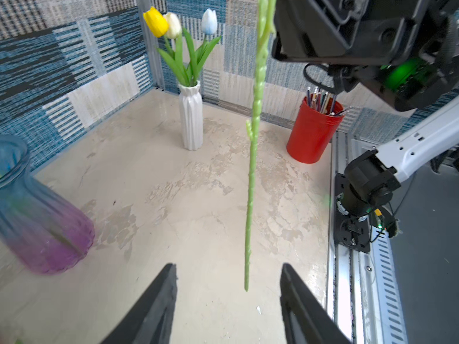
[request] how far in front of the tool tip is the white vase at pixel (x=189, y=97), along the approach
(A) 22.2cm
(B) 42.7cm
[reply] B
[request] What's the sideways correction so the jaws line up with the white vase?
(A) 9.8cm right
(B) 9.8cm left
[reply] B
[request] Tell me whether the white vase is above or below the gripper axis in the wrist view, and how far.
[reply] 0.4cm up
